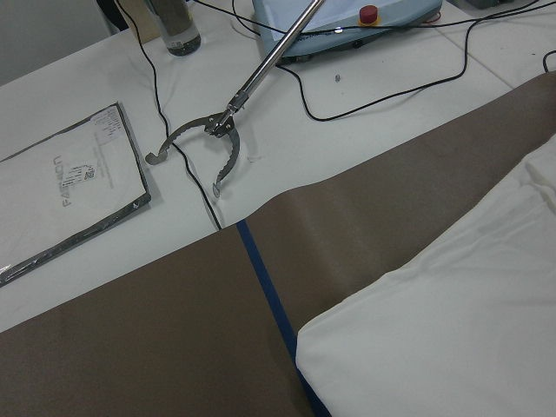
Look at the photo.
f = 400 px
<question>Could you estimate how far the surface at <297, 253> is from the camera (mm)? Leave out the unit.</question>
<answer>364</answer>
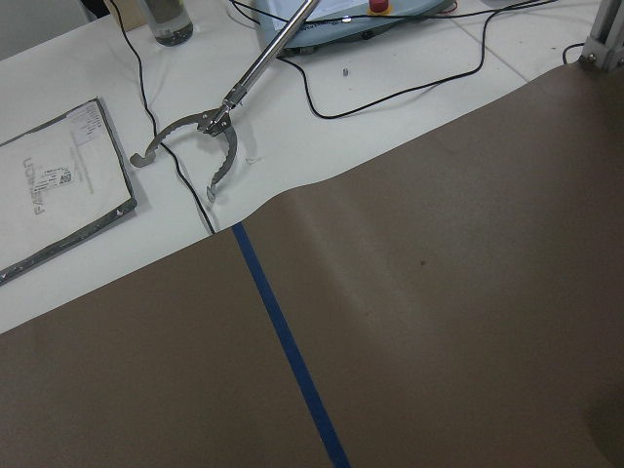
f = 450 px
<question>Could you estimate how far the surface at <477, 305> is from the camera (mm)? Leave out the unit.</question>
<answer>327</answer>
